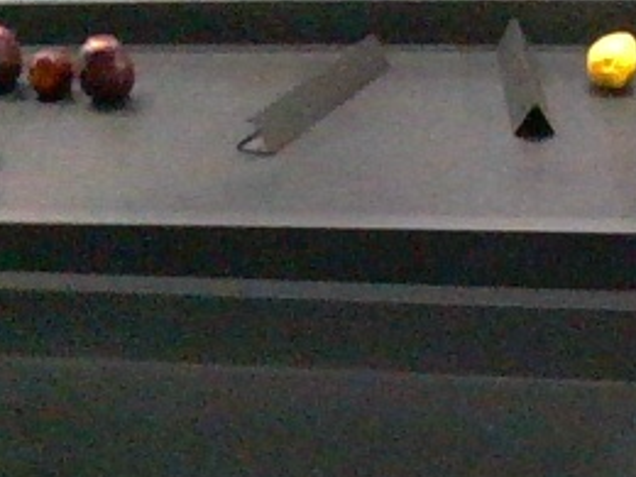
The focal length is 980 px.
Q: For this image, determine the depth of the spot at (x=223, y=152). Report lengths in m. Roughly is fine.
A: Depth: 1.20 metres.
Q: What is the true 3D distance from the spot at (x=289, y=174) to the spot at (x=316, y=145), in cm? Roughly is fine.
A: My estimate is 9 centimetres.
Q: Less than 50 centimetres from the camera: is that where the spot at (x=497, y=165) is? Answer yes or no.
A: No.
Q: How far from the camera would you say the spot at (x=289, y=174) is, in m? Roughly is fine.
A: That's 1.13 metres.
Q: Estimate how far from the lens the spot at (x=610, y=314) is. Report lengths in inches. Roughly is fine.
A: Approximately 29 inches.
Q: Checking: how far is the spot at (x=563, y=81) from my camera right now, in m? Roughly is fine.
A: About 1.36 metres.
